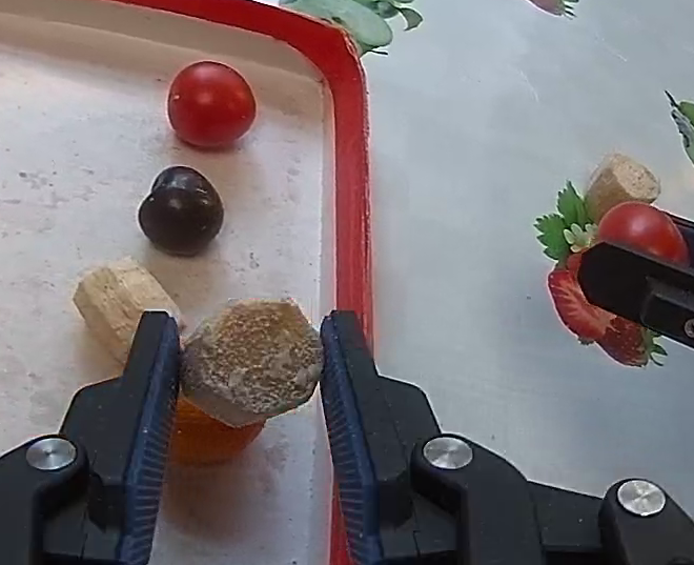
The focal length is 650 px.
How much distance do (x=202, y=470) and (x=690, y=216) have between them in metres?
0.295

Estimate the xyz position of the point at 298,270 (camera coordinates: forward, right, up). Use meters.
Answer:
(0.225, -0.017, 0.004)

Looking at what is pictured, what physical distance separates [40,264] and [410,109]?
180 millimetres

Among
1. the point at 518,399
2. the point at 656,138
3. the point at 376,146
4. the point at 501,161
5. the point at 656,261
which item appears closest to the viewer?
the point at 656,261

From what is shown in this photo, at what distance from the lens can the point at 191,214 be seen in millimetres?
197

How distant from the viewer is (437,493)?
81mm

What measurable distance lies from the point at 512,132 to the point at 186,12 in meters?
0.168

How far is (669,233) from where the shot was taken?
0.172 m

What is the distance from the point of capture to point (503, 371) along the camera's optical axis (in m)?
0.235

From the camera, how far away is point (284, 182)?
0.797 feet

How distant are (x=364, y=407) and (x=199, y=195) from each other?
0.124 metres

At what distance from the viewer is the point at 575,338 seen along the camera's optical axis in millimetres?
257

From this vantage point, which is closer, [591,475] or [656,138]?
[591,475]

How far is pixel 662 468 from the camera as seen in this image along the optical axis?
0.780 feet

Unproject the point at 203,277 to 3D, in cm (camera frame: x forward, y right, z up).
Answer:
(21.0, -4.7, 0.1)

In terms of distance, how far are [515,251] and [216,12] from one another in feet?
0.532

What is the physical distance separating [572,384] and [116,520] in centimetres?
20.7

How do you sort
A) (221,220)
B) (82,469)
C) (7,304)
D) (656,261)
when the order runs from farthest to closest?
(221,220), (7,304), (656,261), (82,469)

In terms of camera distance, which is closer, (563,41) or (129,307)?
(129,307)

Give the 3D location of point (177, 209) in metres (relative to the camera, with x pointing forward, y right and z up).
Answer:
(0.195, -0.052, 0.022)

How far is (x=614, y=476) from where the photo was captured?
0.749 feet

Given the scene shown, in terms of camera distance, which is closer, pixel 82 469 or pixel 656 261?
pixel 82 469

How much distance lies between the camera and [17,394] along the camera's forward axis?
16.7cm
